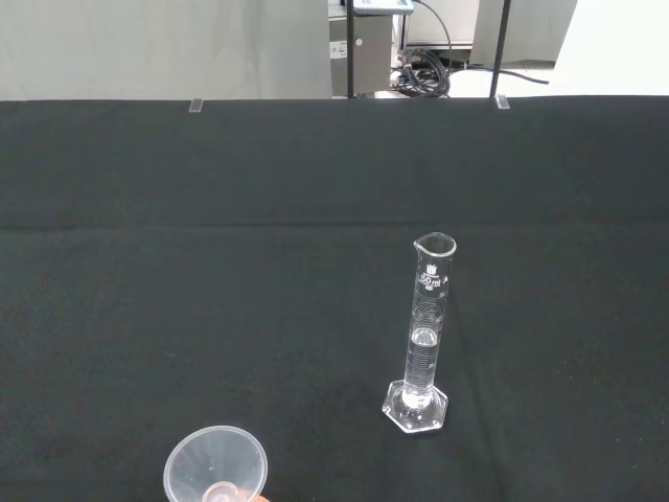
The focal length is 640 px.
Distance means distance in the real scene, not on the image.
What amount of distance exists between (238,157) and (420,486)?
55.3cm

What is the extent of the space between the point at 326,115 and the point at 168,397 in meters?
0.566

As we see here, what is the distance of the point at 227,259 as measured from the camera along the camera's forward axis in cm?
75.3

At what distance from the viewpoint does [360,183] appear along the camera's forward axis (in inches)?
34.50

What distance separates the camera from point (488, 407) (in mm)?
599

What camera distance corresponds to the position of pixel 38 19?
147.8cm

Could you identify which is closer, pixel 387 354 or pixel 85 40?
pixel 387 354

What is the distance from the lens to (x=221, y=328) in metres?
0.669

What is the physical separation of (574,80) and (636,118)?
0.401 m

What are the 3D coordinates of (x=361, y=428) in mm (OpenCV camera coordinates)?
(22, 160, 579)

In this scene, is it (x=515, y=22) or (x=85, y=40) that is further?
(x=515, y=22)

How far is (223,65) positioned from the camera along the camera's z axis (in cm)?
169.9

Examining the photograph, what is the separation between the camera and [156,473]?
1.788 feet

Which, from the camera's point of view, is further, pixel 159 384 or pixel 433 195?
pixel 433 195

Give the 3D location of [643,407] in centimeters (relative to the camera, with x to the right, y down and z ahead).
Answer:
(28.5, 14.5, 60.2)

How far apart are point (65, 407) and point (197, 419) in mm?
124

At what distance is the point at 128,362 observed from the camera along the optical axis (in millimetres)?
635

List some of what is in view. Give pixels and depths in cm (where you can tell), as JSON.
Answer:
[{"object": "funnel", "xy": [214, 468]}, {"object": "cylinder", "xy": [424, 341], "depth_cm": 52.5}]
